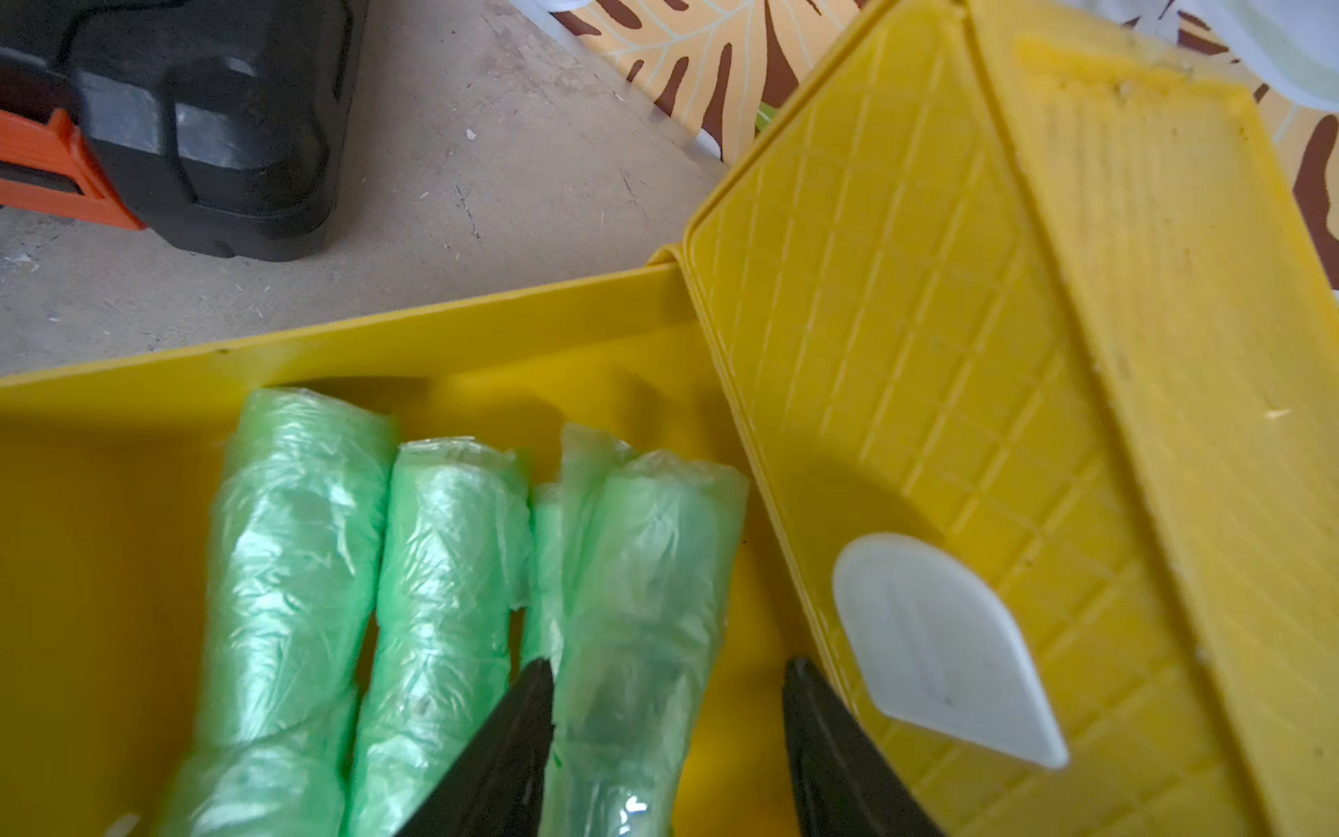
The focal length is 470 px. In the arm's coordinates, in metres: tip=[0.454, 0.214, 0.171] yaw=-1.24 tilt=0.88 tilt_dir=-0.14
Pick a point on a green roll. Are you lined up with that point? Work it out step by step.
Green roll: pixel (457, 527)
Spot straight below the gripper: (640, 672)
Gap right in the image ≈ -0.038 m
Gap up in the image ≈ 0.030 m
Image right, in the arm's axes = (cos(yaw), sin(yaw)) = (cos(-1.24), sin(-1.24)) = (0.325, -0.946)
Image up, in the arm's axes = (-sin(yaw), cos(yaw)) = (0.946, 0.325)
Move = gap right * image right + gap up * image up = -0.038 * (0.325, -0.946) + 0.030 * (0.946, 0.325) = (0.016, 0.046) m
New position = tip + move = (0.454, 0.214) + (0.016, 0.046) = (0.470, 0.260) m
Distance to move = sqrt(0.016^2 + 0.046^2) = 0.049 m
Lined up (within 0.02 m)? 0.049 >= 0.02, so no
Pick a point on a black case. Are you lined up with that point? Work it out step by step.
Black case: pixel (206, 91)
Spot straight below the gripper: (640, 672)
Gap right in the image ≈ -0.122 m
Gap up in the image ≈ 0.150 m
Image right, in the arm's axes = (cos(yaw), sin(yaw)) = (cos(-1.24), sin(-1.24)) = (0.325, -0.946)
Image up, in the arm's axes = (-sin(yaw), cos(yaw)) = (0.946, 0.325)
Move = gap right * image right + gap up * image up = -0.122 * (0.325, -0.946) + 0.150 * (0.946, 0.325) = (0.102, 0.164) m
New position = tip + move = (0.454, 0.214) + (0.102, 0.164) = (0.556, 0.378) m
Distance to move = sqrt(0.102^2 + 0.164^2) = 0.193 m
Lined up (within 0.02 m)? 0.193 >= 0.02, so no
